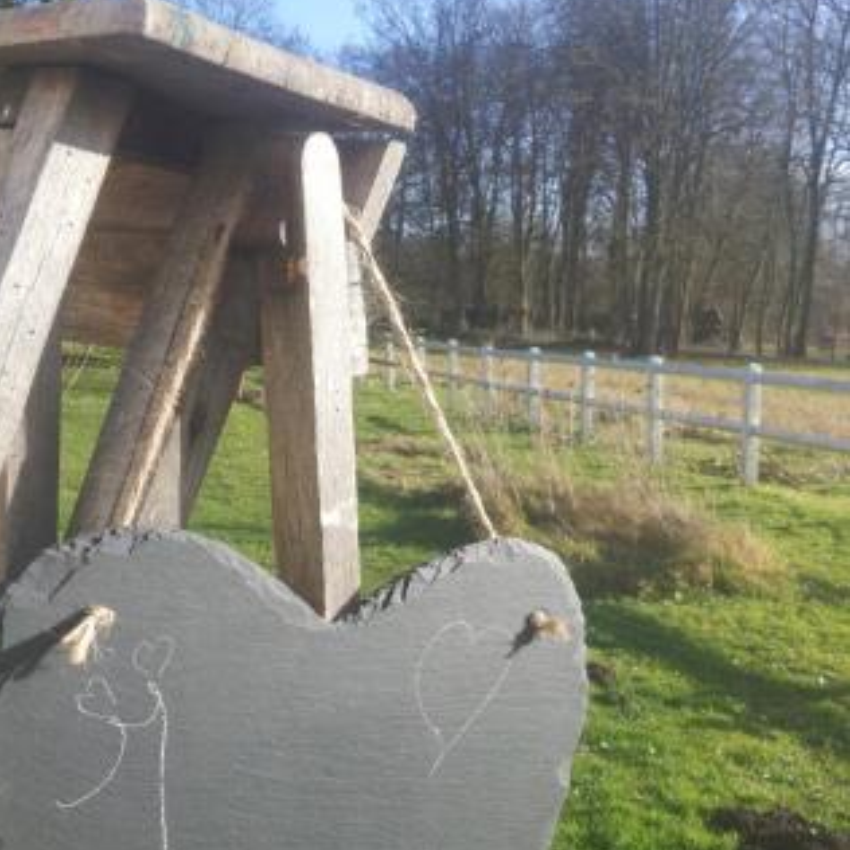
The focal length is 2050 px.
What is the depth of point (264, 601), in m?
0.842
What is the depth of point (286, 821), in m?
0.857
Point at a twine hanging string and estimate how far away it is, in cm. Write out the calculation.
Location: (418, 369)
Edge pixels: (345, 208), (493, 536)
Size in the image = sqrt((493 - 345)^2 + (536 - 208)^2) = 360 px
True size: about 17.0 cm
Distance from the camera = focal length * true size / size in the image = 2050 * 17.0 / 360 = 96.8 cm
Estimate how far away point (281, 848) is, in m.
0.857
